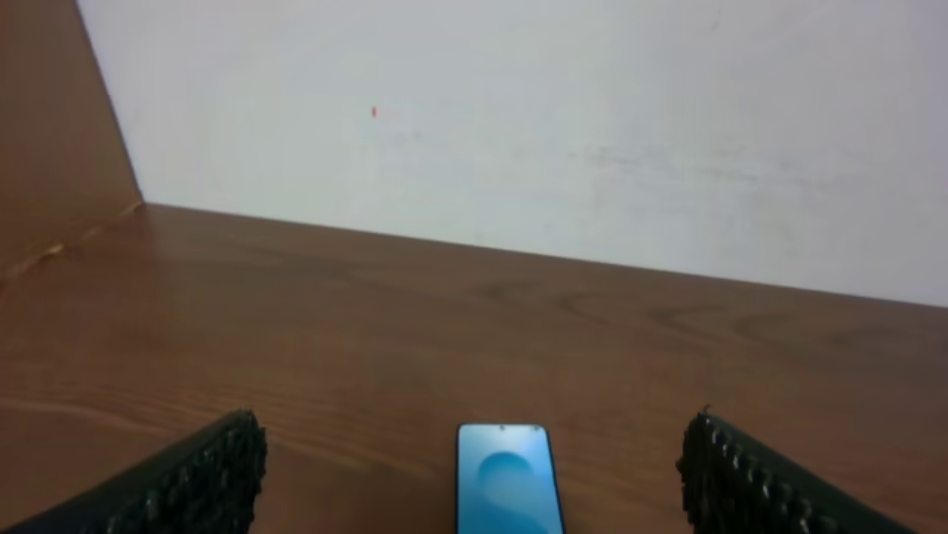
Query: Distance of the phone from the gripper fingertips? Reply in plain English.
Result: 286 millimetres in a straight line.
